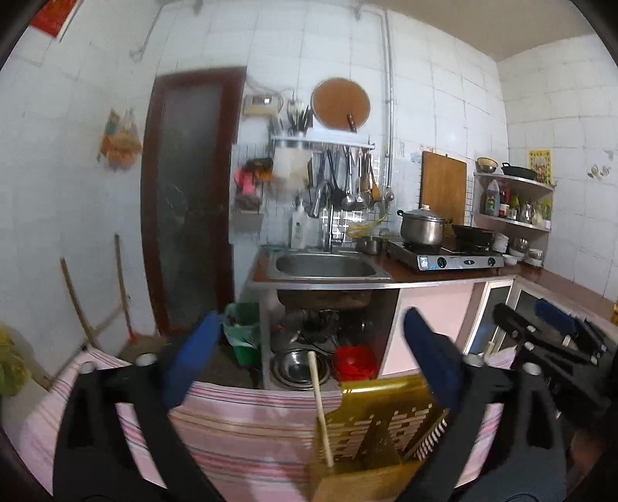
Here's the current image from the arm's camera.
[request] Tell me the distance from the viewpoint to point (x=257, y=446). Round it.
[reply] 24 cm
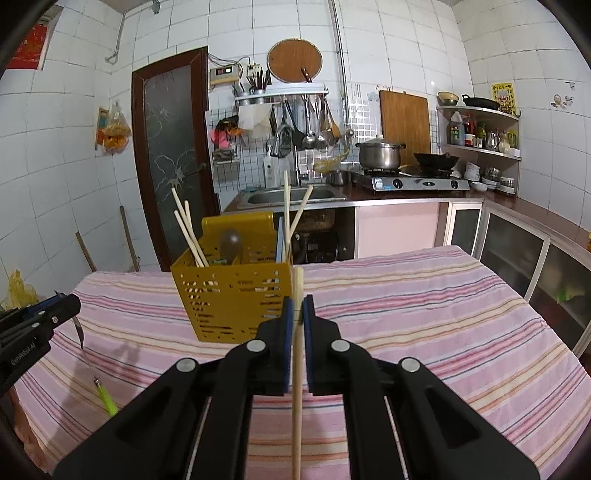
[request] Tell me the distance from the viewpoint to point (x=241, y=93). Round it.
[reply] 119 cm
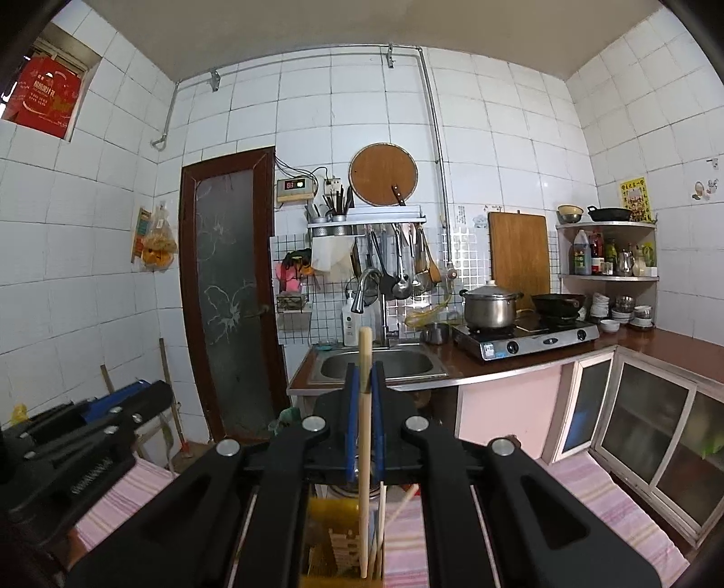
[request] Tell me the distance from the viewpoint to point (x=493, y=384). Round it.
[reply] 96 cm
